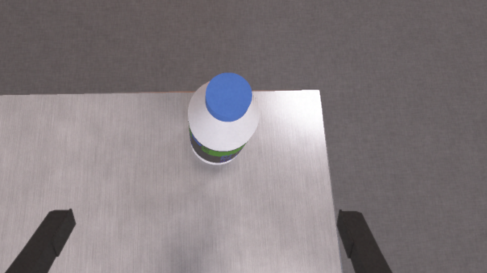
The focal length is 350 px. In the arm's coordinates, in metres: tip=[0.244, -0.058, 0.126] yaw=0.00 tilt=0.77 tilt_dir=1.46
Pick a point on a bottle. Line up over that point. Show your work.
Bottle: pixel (222, 118)
Spot straight below the gripper: (199, 213)
Gap right in the picture: about 0.012 m
Gap up in the picture: about 0.059 m
Picture right, in the arm's axes = (cos(yaw), sin(yaw)) = (cos(0.00), sin(0.00)) = (1.000, 0.000)
Picture up, in the arm's axes = (-sin(yaw), cos(yaw)) = (0.000, 1.000)
Move = gap right * picture right + gap up * picture up = 0.012 * (1.000, 0.000) + 0.059 * (0.000, 1.000) = (0.012, 0.059) m
New position = tip + move = (0.244, -0.058) + (0.012, 0.059) = (0.256, 0.001) m
Distance to move = sqrt(0.012^2 + 0.059^2) = 0.060 m
Lined up to begin with (within 0.02 m)? 0.060 >= 0.02, so no
